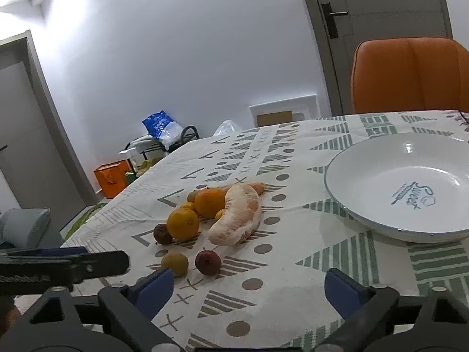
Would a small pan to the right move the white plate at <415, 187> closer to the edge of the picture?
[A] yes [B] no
[B] no
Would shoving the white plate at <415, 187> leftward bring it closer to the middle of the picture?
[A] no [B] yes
[B] yes
